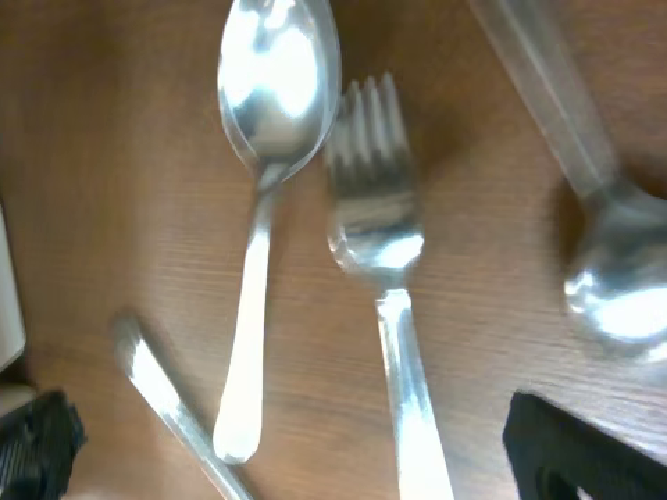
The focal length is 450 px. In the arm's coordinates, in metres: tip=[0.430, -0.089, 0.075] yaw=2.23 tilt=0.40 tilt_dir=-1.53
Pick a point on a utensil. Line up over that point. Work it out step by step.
Utensil: at (377, 235)
Spot straight below the gripper: (361, 298)
Error right in the picture ≈ 0.004 m
Error up in the picture ≈ 0.025 m
Picture right, in the arm's axes = (cos(yaw), sin(yaw)) = (cos(2.23), sin(2.23)) = (-0.612, 0.790)
Picture up, in the arm's axes = (-sin(yaw), cos(yaw)) = (-0.790, -0.612)
Move = error right × picture right + error up × picture up = 0.004 × (-0.612, 0.790) + 0.025 × (-0.790, -0.612) = (-0.022, -0.012) m
New position = tip + move = (0.430, -0.089) + (-0.022, -0.012) = (0.408, -0.101) m
Length of the move = √((-0.022)² + (-0.012)²) = 0.025 m
Already lined up (within 0.02 m)? 0.025 ≥ 0.02, so no
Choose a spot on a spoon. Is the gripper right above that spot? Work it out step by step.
Spoon: at (648, 282)
Spot straight below the gripper: (361, 298)
Error right in the picture ≈ 0.089 m
Error up in the picture ≈ 0.016 m
Picture right, in the arm's axes = (cos(yaw), sin(yaw)) = (cos(2.23), sin(2.23)) = (-0.612, 0.790)
Picture up, in the arm's axes = (-sin(yaw), cos(yaw)) = (-0.790, -0.612)
Move = error right × picture right + error up × picture up = 0.089 × (-0.612, 0.790) + 0.016 × (-0.790, -0.612) = (-0.067, 0.061) m
New position = tip + move = (0.430, -0.089) + (-0.067, 0.061) = (0.363, -0.028) m
Length of the move = √((-0.067)² + 0.061²) = 0.091 m
Lined up (within 0.02 m)? 0.091 ≥ 0.02, so no
